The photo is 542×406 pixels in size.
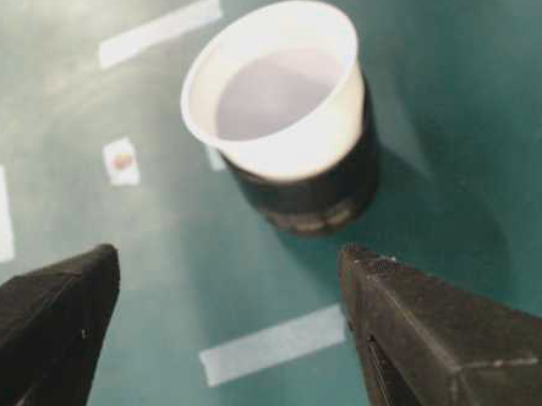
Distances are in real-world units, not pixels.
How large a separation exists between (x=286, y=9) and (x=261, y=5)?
0.122 metres

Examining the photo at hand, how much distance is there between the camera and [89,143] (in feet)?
1.492

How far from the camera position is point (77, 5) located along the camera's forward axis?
505mm

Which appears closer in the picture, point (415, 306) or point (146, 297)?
point (415, 306)

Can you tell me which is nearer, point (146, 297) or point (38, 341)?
point (38, 341)

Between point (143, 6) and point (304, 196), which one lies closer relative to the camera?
point (304, 196)

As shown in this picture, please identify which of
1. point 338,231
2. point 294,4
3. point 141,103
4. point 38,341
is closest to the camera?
point 38,341

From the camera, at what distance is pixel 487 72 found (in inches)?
16.35

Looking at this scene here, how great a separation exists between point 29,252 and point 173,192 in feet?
0.284

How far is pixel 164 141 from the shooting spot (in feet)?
1.456

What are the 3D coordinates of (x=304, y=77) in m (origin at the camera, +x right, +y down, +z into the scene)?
(0.015, -0.058, 0.374)

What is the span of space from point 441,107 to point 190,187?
0.448 ft

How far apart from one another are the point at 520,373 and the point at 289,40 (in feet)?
0.969

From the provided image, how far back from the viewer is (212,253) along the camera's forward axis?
15.98 inches

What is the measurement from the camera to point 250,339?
381mm

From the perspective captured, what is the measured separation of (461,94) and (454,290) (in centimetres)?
30.9

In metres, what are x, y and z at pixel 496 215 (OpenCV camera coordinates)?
(0.106, 0.006, 0.380)

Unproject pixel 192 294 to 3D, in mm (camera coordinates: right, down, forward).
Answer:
(-39, 46, 398)

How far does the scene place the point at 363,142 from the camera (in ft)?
1.166

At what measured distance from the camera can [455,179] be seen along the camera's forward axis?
1.291 feet

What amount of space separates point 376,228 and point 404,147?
0.046m

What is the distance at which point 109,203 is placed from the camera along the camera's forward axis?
434 mm

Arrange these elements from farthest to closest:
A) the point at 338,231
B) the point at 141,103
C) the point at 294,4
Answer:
the point at 141,103 → the point at 338,231 → the point at 294,4
